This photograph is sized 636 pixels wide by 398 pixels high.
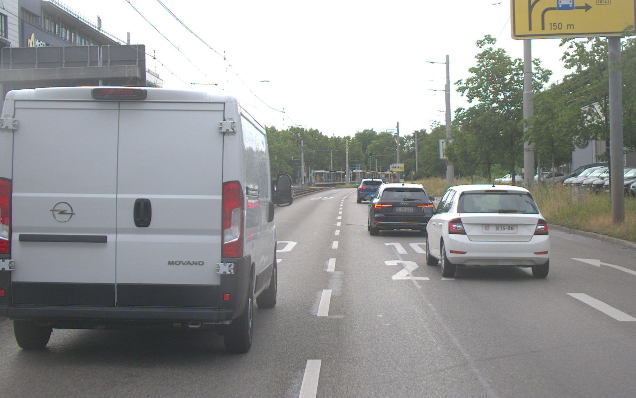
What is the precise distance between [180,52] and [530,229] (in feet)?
30.7

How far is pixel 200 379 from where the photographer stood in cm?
837

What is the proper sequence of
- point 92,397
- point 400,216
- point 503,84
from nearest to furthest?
point 92,397 → point 400,216 → point 503,84

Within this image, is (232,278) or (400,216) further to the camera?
(400,216)

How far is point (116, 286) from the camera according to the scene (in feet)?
27.2

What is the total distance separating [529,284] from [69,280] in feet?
32.2

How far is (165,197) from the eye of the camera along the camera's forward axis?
27.2ft

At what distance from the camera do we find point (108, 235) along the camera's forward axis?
27.1 feet

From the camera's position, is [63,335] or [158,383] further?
[63,335]

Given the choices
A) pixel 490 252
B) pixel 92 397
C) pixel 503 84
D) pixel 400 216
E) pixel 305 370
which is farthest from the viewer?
pixel 503 84

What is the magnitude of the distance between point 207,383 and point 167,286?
0.76m

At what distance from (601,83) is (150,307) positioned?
92.1ft

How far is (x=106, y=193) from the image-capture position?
27.1 ft

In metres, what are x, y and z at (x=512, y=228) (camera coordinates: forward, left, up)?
(16.54, -2.87, -0.49)

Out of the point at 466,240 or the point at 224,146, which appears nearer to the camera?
the point at 224,146

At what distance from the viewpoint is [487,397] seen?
311 inches

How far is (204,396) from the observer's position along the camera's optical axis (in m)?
7.96

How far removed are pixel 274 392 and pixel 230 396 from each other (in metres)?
0.31

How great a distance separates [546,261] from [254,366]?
8751 mm

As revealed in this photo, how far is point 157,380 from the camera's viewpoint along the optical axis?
8437mm

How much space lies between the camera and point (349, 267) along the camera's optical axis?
1886 centimetres

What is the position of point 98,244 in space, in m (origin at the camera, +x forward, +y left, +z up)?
(8.28, 1.58, -0.36)

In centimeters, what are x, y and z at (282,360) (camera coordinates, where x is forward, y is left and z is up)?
(946, 28, -136)
